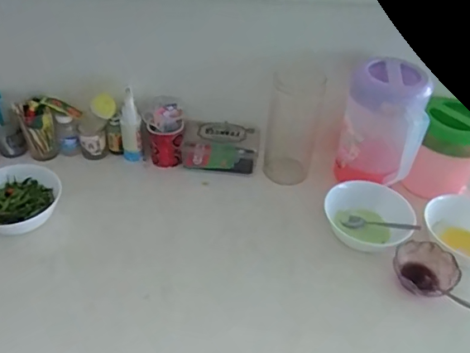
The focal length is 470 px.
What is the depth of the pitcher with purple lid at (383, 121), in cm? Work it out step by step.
Endpoints: (398, 58), (374, 182)
Physical size ≈ 22.2 cm
Size in the image = √((398 − 374)² + (182 − 58)²) = 126 px
Depth = focal length × physical size / size in the image = 470 × 22.2 / 126 = 82.8 cm
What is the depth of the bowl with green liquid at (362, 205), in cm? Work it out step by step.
Endpoints: (325, 215), (416, 215)
Physical size ≈ 15.6 cm
Size in the image = 416 − 325 = 91 px
Depth = focal length × physical size / size in the image = 470 × 15.6 / 91 = 80.6 cm
